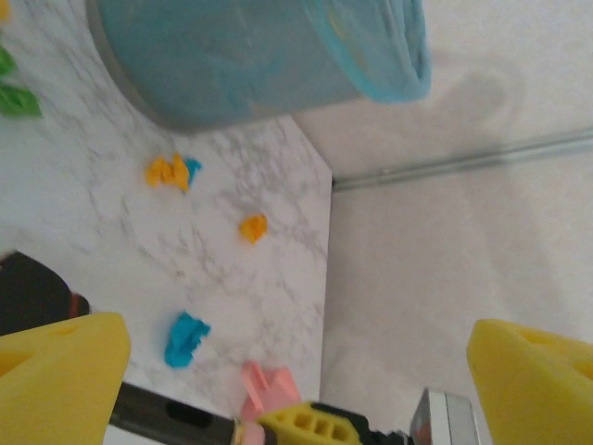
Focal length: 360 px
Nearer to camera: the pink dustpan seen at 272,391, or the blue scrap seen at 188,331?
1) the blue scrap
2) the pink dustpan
1) the blue scrap
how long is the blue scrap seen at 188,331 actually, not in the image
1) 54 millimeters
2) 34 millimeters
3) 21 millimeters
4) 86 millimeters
1) 54 millimeters
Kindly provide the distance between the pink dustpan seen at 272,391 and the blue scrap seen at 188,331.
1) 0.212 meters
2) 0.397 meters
1) 0.212 meters
